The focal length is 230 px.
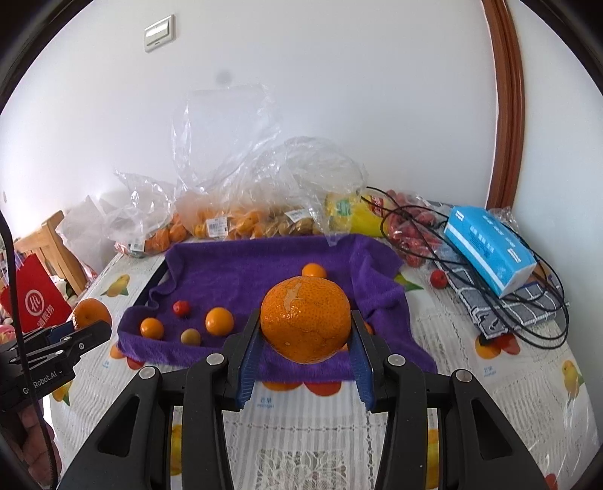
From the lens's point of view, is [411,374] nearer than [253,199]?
Yes

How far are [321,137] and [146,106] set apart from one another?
0.439 metres

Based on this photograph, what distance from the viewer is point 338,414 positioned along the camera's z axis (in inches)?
7.05

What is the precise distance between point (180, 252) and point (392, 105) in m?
0.499

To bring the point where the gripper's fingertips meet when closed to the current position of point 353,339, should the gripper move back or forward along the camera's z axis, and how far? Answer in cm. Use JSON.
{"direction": "back", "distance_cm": 3.1}

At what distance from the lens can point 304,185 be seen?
0.273 metres

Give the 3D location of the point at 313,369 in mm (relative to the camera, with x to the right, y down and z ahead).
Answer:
(7, 105, 199)

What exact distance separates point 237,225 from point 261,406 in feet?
1.040

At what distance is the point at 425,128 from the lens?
0.394m

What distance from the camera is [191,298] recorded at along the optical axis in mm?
309

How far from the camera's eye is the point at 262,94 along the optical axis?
1.001 ft

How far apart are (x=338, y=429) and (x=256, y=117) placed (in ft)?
1.402

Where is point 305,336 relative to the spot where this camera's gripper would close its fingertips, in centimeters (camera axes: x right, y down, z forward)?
(-0.1, -0.2, -3.3)

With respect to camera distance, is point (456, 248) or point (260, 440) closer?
point (260, 440)

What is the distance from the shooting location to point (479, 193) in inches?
18.06

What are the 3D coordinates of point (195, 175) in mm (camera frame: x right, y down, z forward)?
(-134, -98, 247)

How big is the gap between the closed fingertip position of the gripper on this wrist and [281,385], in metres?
0.125

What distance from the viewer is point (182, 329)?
263mm

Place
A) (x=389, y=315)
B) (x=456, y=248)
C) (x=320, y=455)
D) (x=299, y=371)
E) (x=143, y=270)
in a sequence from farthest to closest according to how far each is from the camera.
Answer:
(x=143, y=270) → (x=456, y=248) → (x=389, y=315) → (x=299, y=371) → (x=320, y=455)

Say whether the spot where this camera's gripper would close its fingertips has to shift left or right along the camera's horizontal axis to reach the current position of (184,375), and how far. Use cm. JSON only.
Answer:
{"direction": "left", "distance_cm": 4.7}

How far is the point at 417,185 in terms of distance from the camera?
47.3 cm

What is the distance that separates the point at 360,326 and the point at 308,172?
21.0 centimetres

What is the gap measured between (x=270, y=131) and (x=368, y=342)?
31.4cm

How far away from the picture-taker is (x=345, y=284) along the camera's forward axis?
31.3 cm

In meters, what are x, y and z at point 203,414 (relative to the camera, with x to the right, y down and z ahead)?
(-0.029, 0.045, 0.050)

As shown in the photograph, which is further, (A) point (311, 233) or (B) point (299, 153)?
(A) point (311, 233)

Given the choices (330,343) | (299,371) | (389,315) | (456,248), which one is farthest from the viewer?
(456,248)
